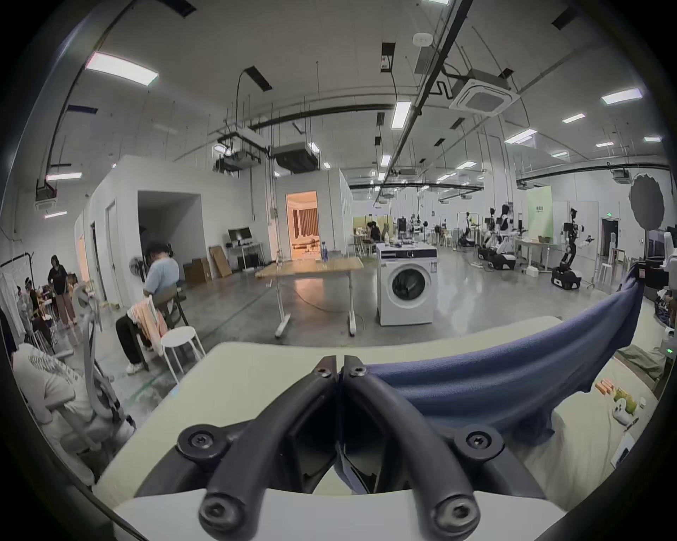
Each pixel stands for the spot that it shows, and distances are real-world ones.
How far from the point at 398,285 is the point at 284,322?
130.2 centimetres

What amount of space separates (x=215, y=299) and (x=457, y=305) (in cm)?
387.3

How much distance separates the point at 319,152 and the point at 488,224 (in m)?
7.566

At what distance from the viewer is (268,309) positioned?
2.709 meters

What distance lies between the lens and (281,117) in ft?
11.481

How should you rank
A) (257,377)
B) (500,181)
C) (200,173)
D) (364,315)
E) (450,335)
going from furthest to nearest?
(500,181)
(200,173)
(364,315)
(450,335)
(257,377)

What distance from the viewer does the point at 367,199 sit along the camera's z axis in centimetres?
763.8

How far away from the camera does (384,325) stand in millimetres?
2030

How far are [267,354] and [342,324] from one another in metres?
1.439

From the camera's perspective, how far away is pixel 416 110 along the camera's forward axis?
3.141 metres

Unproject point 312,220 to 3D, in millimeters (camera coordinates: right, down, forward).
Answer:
(-938, -1811, 6946)

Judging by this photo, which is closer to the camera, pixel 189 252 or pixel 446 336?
pixel 446 336

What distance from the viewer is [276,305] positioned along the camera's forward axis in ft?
9.429

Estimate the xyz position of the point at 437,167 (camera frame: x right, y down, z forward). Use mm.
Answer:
(4193, -4400, 7128)

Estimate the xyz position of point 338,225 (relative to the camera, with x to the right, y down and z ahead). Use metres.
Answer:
(-0.007, -1.531, 6.620)

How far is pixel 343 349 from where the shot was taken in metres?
0.842

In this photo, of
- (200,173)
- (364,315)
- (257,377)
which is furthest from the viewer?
(200,173)

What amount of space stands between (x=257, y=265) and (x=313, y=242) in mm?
2233

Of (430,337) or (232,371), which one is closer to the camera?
(232,371)

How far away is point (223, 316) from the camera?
2480mm

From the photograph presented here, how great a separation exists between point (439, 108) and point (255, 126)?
19.423 ft

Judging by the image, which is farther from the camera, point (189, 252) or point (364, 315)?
point (189, 252)

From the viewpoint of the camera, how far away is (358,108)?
10.954ft
